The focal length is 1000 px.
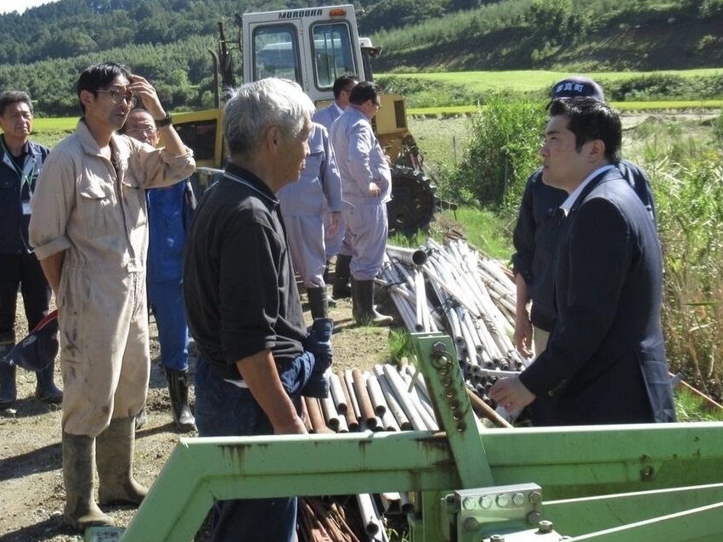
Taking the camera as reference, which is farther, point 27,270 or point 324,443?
point 27,270

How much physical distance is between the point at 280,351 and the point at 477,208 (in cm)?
1326

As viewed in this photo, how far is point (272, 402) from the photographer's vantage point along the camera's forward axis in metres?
2.85

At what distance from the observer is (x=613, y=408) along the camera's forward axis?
3.06 meters

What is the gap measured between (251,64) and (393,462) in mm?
10294

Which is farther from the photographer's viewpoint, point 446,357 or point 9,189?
point 9,189

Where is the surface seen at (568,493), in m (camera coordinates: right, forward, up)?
(0.51, 2.43, -0.54)

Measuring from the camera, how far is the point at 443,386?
2178 millimetres

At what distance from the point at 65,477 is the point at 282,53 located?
325 inches

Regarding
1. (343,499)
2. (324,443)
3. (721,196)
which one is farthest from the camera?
(721,196)

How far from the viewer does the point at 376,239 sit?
8400 millimetres

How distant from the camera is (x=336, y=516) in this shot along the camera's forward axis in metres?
4.32

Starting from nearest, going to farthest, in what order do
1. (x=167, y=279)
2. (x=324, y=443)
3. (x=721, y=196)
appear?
(x=324, y=443) → (x=167, y=279) → (x=721, y=196)

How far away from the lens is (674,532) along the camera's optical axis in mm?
1865

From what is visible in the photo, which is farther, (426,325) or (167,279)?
(426,325)

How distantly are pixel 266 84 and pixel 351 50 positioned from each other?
932 cm

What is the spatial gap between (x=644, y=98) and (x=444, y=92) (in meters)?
11.5

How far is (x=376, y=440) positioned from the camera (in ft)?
7.09

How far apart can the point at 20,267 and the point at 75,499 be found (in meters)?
2.22

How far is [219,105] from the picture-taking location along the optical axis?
12.9 meters

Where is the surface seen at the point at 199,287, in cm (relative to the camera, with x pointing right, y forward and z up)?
(-47, 294, -5)

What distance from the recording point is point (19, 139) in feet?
20.2

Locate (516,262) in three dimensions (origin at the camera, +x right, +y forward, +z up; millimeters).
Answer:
(717, 4641, 37)
